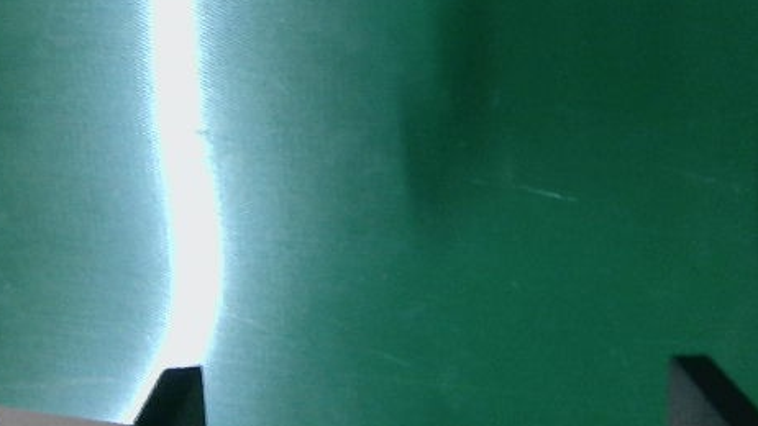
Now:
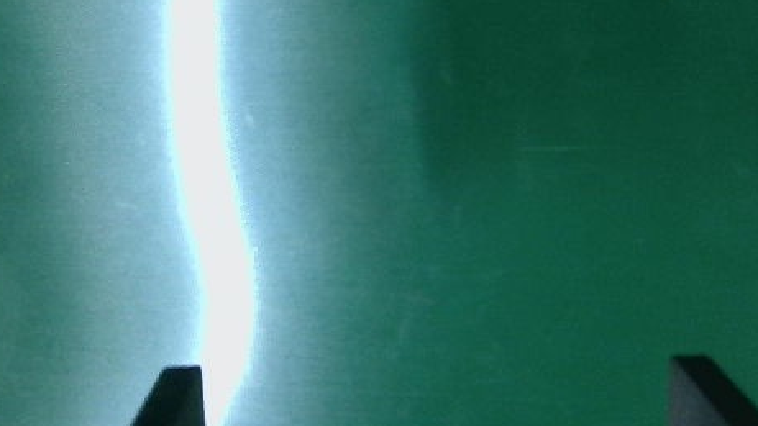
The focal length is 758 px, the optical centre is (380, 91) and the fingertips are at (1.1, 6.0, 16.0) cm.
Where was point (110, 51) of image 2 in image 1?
out of view
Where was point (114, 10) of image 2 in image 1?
out of view
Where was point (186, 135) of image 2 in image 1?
[166, 98]
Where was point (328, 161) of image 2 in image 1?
[307, 138]
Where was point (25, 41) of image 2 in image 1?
out of view
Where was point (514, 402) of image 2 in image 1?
[495, 399]
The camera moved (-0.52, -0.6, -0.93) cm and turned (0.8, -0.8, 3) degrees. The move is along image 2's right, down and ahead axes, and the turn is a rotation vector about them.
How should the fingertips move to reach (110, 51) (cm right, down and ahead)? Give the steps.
In image 1: out of view, so can't triangulate
Depth by eye ≈ 20.8 cm
Right of the camera = (x - centre x) * depth / focal length = (110 - 380) * 20.8 / 758 = -7.4 cm
Down from the camera = (y - centre y) * depth / focal length = (51 - 91) * 20.8 / 758 = -1.1 cm
From the fingertips = (right, down, depth) - fingertips = (-7.4, -1.1, 20.8) - (1.1, 6.0, 16.0) = (-8.5, -7.1, 4.8) cm
Between the fingers? no
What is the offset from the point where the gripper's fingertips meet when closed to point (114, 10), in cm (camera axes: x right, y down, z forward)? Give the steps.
In image 1: out of view, so can't triangulate
Depth by eye ≈ 20.4 cm
Right of the camera = (x - centre x) * depth / focal length = (114 - 380) * 20.4 / 758 = -7.2 cm
Down from the camera = (y - centre y) * depth / focal length = (10 - 91) * 20.4 / 758 = -2.2 cm
From the fingertips = (right, down, depth) - fingertips = (-7.2, -2.2, 20.4) - (1.1, 6.0, 16.0) = (-8.3, -8.2, 4.4) cm
Between the fingers? no
